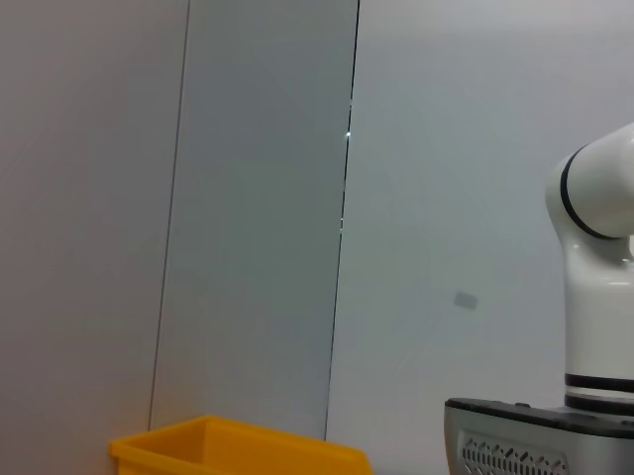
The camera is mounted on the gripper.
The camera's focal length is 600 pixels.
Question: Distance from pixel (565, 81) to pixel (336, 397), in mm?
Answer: ~560 millimeters

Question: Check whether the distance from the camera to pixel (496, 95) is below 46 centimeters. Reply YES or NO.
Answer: NO

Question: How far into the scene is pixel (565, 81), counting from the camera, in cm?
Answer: ~82.8 centimeters

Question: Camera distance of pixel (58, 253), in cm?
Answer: ~47.4 centimeters

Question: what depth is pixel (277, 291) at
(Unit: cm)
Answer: ~78.3 centimeters

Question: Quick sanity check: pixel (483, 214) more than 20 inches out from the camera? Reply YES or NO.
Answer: YES

